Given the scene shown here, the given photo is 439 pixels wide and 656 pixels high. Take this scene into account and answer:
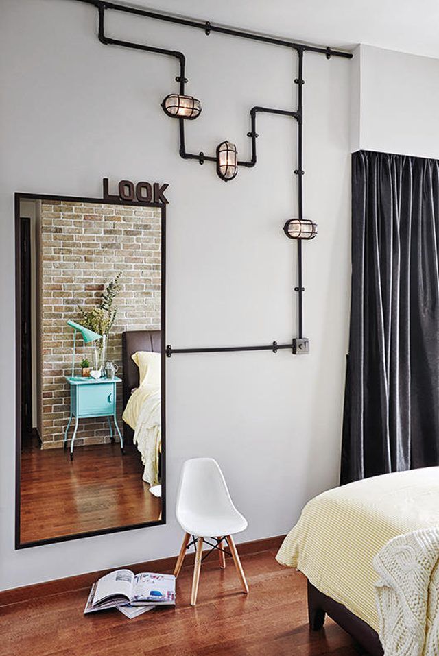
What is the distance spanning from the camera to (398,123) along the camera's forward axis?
3.31 m

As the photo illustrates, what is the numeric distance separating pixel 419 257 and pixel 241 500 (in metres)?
1.75

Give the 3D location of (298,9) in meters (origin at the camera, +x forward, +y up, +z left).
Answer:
(2.81, 1.56, -0.39)

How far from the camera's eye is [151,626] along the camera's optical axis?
7.97 ft

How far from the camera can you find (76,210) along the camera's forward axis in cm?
267

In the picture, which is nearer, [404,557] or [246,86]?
[404,557]

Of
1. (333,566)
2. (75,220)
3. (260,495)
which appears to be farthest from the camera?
(260,495)

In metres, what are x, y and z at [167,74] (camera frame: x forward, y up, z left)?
(2.86, 1.27, 0.26)

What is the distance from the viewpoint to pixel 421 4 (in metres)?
2.76

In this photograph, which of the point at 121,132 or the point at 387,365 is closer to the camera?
the point at 121,132

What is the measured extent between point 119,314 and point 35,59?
1218 mm

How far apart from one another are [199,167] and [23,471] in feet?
5.63

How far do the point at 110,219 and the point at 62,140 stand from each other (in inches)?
16.4

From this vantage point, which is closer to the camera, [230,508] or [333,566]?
[333,566]

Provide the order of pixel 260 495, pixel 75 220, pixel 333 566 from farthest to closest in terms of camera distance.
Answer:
pixel 260 495 → pixel 75 220 → pixel 333 566

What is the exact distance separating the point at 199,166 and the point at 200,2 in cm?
76

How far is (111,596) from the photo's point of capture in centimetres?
254

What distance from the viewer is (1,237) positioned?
2.56 metres

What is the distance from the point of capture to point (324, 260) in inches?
129

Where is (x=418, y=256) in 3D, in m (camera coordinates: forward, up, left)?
(3.40, 0.43, -1.18)

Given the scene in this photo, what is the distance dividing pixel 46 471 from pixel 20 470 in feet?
0.38

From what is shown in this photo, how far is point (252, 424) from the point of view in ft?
10.2

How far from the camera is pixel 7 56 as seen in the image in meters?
2.55
